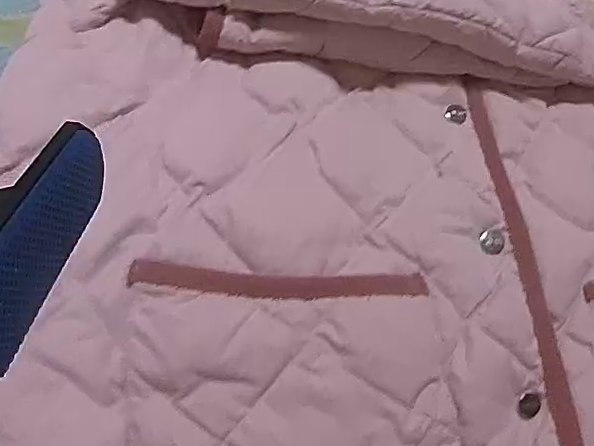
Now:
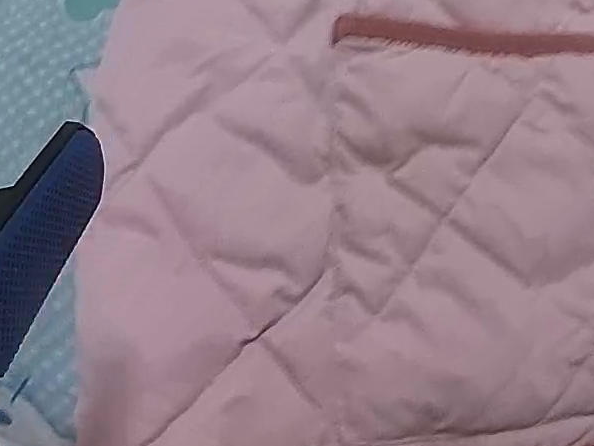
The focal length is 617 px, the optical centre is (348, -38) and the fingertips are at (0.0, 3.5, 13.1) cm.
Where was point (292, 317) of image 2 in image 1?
out of view
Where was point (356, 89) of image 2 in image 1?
[146, 329]
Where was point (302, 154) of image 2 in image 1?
[99, 383]
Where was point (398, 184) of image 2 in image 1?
[183, 410]
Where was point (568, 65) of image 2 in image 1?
[347, 308]
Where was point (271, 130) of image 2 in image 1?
[72, 362]
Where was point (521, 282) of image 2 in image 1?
out of view
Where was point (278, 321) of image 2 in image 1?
out of view
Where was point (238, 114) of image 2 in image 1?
[45, 346]
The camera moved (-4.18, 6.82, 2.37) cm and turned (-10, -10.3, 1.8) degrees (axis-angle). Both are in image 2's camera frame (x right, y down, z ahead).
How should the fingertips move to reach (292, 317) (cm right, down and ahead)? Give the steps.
In image 1: out of view, so can't triangulate
Estimated depth ≈ 17.5 cm
Right of the camera ≈ -1.8 cm
Down from the camera ≈ 11.5 cm
Offset = (right, down, depth) - fingertips = (-1.8, 11.5, 17.5) - (0.0, 3.5, 13.1) = (-1.8, 8.0, 4.4) cm
Between the fingers? no
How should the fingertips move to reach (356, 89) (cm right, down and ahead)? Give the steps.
In image 1: (146, 329)
Lens distortion: too large to triangulate
Estimated depth ≈ 22.7 cm
Right of the camera = (x - centre x) * depth / focal length = (356 - 348) * 22.7 / 617 = 0.3 cm
Down from the camera = (y - centre y) * depth / focal length = (89 - (-38)) * 22.7 / 617 = 4.7 cm
Offset = (right, down, depth) - fingertips = (0.3, 4.7, 22.7) - (0.0, 3.5, 13.1) = (0.3, 1.2, 9.6) cm
Between the fingers? no
